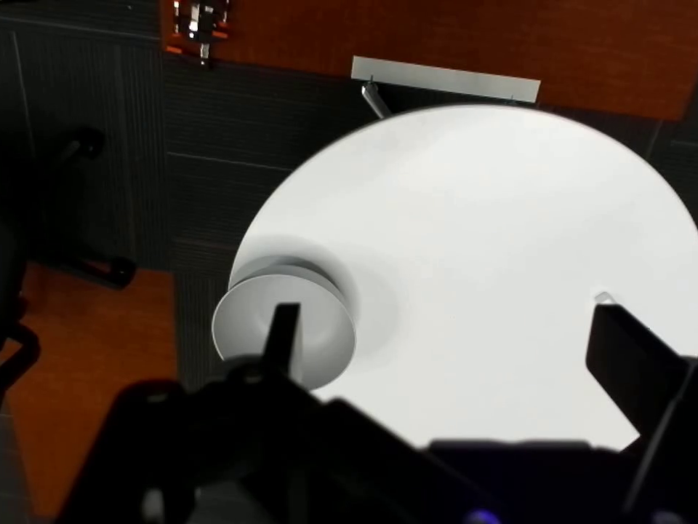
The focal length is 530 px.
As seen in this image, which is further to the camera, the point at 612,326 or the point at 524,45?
the point at 524,45

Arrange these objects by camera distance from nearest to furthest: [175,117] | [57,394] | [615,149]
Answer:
1. [615,149]
2. [175,117]
3. [57,394]

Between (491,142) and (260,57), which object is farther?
(260,57)

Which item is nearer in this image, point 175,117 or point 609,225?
point 609,225

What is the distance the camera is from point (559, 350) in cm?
69.1

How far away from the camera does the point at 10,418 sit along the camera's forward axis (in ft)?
5.918

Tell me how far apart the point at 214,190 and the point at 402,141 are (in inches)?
35.68

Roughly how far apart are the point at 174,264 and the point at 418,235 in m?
1.034

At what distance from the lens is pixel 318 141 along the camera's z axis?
1.303 metres

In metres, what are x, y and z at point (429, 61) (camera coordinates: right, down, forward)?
(0.175, -0.438, 1.170)

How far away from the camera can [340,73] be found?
46.85 inches

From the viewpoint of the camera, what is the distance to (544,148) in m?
0.564

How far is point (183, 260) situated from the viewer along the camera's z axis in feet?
4.834

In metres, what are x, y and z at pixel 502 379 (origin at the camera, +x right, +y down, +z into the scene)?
(0.205, 0.158, 0.718)

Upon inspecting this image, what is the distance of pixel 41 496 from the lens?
1.986m

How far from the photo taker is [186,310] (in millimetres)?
1547

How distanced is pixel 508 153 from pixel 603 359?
17.77 inches

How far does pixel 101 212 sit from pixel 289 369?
1.460 meters

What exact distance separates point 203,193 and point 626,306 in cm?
104.4

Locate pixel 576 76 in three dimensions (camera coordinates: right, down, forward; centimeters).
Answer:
(49.4, -40.4, 116.8)

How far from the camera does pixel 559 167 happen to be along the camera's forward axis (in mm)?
574

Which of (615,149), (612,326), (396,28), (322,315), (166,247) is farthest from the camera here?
(166,247)

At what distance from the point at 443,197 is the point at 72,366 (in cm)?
151.3
